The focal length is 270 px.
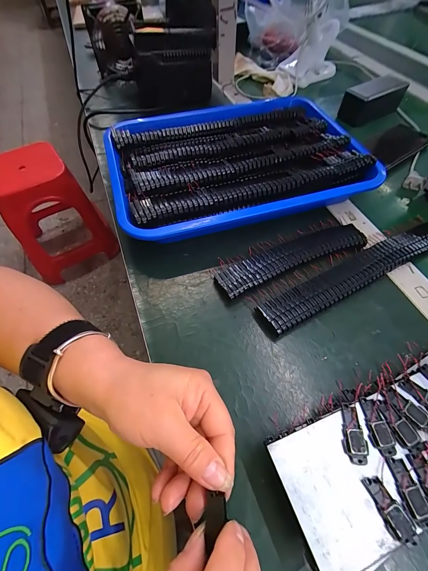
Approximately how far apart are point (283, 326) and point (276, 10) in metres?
0.75

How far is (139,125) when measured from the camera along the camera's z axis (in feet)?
1.46

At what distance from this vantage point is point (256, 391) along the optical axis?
252 mm

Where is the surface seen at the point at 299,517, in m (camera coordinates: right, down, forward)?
(0.056, 0.152, 0.175)

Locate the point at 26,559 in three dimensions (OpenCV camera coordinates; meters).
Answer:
(-0.113, 0.164, 0.160)

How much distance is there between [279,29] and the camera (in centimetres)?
62.7

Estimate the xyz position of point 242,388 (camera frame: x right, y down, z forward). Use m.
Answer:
(0.027, 0.098, 0.254)

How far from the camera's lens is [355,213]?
38.3 cm

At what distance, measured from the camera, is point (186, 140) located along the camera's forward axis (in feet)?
1.38

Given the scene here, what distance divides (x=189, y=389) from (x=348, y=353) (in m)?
0.18

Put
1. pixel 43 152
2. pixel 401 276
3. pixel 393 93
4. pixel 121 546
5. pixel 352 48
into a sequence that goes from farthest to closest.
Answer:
pixel 43 152, pixel 352 48, pixel 393 93, pixel 401 276, pixel 121 546

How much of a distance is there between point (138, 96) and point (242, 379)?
63.4cm

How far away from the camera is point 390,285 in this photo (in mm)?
317

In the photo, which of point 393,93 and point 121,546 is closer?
point 121,546

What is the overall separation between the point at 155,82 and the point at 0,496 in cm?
65.5

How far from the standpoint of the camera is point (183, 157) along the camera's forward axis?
38.1 cm

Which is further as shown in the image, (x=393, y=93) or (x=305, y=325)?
(x=393, y=93)

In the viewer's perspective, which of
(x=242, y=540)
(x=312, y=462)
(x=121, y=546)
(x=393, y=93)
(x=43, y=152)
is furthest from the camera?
(x=43, y=152)

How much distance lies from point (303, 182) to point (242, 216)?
9.7cm

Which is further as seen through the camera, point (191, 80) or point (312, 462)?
point (191, 80)

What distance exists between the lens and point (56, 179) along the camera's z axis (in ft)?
3.28

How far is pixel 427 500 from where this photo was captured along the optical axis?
17.7cm

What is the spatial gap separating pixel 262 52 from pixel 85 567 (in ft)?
3.09
